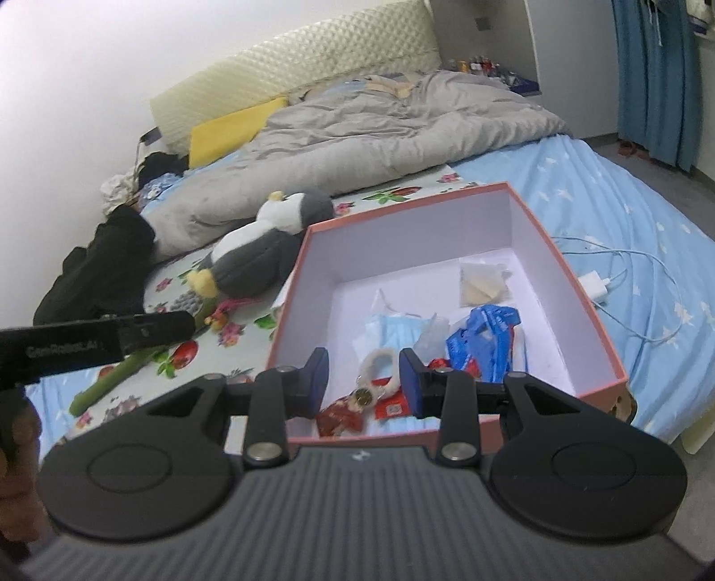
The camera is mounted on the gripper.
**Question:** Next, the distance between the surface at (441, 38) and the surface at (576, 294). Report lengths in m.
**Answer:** Approximately 2.031 m.

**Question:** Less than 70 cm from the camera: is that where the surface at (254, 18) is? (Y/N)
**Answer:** N.

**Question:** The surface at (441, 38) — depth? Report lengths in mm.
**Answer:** Approximately 1624 mm.

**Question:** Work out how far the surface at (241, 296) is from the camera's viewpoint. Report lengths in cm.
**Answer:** Approximately 56.1 cm.

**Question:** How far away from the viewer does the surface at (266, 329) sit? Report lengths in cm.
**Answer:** Approximately 53.2 cm.

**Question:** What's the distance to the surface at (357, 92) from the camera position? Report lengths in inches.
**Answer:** Approximately 43.3 in.

